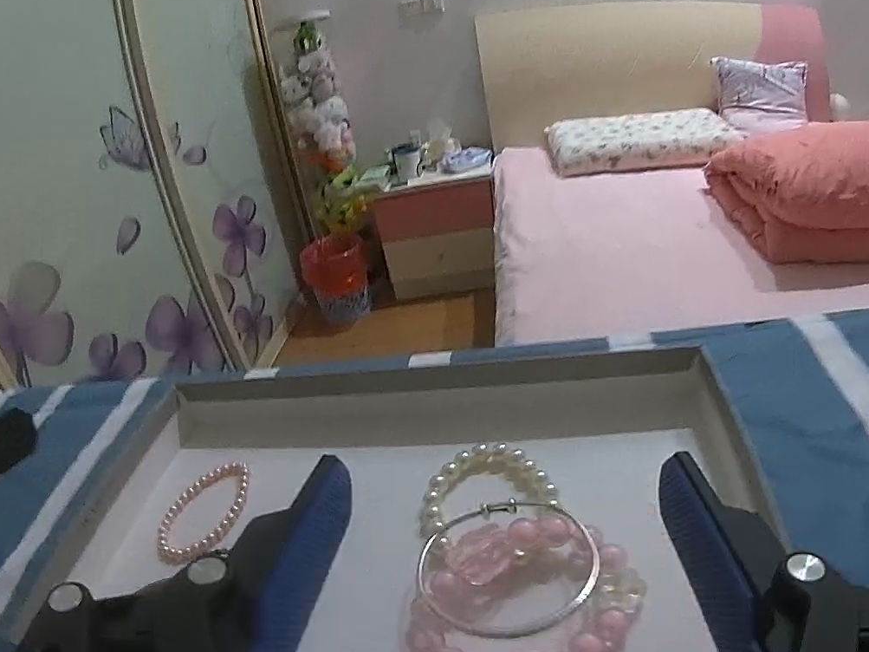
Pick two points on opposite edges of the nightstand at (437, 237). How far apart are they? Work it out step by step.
True size ≈ 46.4 cm
Edges: (428, 171), (445, 293)
Size in the image = √((445 - 428)² + (293 - 171)²) = 123 px
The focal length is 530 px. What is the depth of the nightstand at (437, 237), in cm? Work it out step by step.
Depth = focal length · true size / size in the image = 530 · 46.4 / 123 = 199.9 cm
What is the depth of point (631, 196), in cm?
144.7
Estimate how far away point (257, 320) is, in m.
1.75
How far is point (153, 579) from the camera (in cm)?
20.5
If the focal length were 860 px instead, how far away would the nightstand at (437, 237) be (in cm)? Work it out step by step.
Depth = focal length · true size / size in the image = 860 · 46.4 / 123 = 324.4 cm
